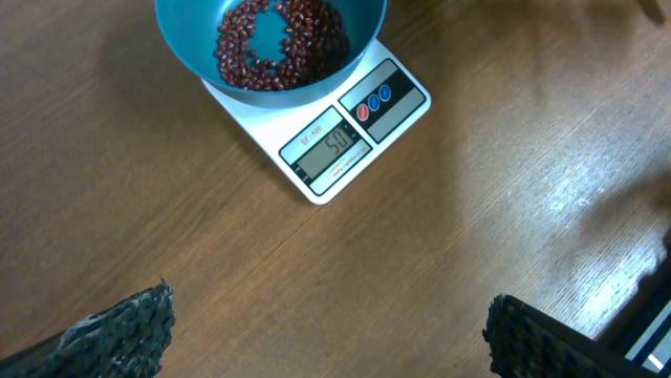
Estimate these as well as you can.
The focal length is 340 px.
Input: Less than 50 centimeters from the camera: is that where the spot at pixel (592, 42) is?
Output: Yes
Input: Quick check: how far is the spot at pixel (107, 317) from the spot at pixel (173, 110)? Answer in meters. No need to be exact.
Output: Around 0.30 meters
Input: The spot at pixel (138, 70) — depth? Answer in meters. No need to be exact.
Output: Around 0.34 meters
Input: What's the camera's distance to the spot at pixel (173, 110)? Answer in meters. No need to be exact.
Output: Around 0.33 meters
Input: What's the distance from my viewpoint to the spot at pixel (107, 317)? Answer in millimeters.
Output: Around 73 millimeters
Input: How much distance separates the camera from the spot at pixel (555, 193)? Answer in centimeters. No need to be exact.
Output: Around 32 centimeters
